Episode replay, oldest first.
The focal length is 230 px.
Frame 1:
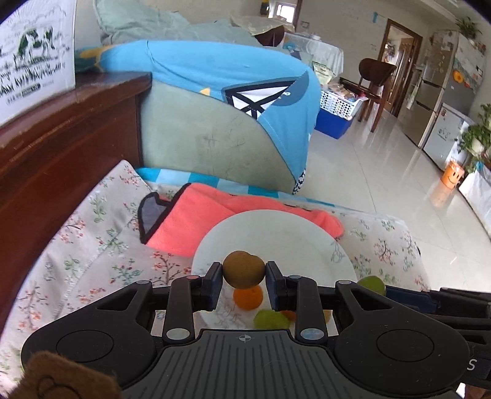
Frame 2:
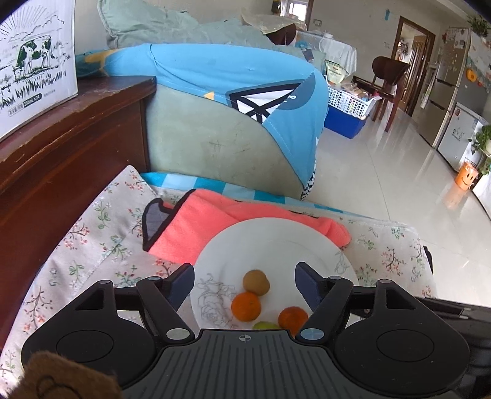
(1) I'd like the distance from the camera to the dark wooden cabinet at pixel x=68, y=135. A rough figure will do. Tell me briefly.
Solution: About 8 in from the camera.
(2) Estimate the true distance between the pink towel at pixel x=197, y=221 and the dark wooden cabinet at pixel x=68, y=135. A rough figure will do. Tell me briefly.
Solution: Around 8 in, point to point.
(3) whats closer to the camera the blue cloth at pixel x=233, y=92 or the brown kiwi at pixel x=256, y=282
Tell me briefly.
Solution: the brown kiwi
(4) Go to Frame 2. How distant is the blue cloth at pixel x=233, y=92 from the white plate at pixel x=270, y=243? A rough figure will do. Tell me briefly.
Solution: Somewhere around 9 in.
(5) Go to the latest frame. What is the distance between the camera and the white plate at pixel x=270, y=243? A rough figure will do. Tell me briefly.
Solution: Maybe 12 in.
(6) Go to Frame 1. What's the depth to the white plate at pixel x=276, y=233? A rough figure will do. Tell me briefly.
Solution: The depth is 12 in.
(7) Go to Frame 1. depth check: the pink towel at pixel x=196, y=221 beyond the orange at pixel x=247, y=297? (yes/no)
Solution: yes
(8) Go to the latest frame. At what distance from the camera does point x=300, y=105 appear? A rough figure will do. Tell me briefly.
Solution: About 12 in from the camera.
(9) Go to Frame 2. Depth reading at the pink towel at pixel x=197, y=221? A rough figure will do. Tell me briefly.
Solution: The depth is 12 in.
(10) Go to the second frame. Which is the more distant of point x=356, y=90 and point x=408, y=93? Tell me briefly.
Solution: Point x=408, y=93 is further.
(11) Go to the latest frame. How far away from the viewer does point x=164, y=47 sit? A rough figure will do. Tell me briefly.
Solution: It's roughly 12 in from the lens.
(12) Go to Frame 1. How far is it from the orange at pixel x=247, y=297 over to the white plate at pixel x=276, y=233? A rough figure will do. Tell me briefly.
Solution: Close to 4 in.
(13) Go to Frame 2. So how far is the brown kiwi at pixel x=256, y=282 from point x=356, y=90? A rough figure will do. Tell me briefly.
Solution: Looks like 66 in.
